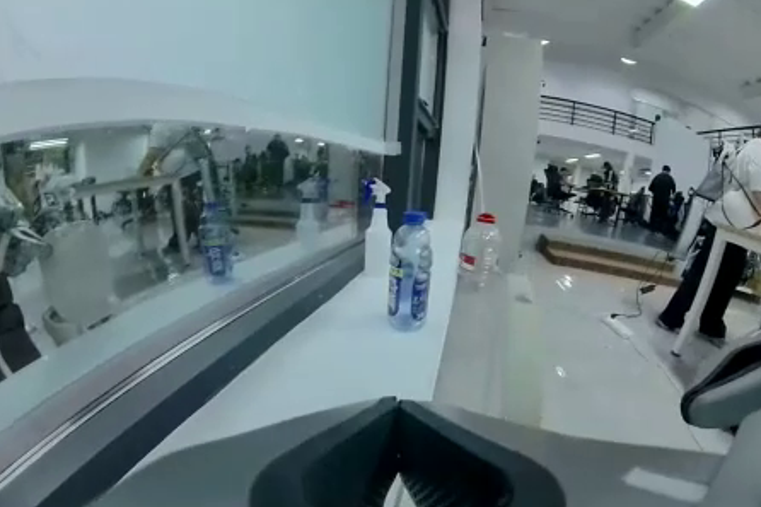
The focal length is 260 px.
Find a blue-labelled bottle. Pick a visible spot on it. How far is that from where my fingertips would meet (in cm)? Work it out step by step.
Where the fingertips would meet: at (412, 395), depth: about 11.0 cm
Blue-labelled bottle: at (413, 256), depth: about 48.1 cm
Forward = object depth - fingertip depth = 48.1 - 11.0 = 37.1 cm
Right of the fingertips: about 2.8 cm
Down from the fingertips: about -9.2 cm
Distance = sqrt(forward^2 + right^2 + down^2) = sqrt(37.1^2 + 2.8^2 + (-9.2)^2) = 38.3 cm
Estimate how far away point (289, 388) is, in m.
0.363
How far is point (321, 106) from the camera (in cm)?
57.1
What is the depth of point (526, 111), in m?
1.548
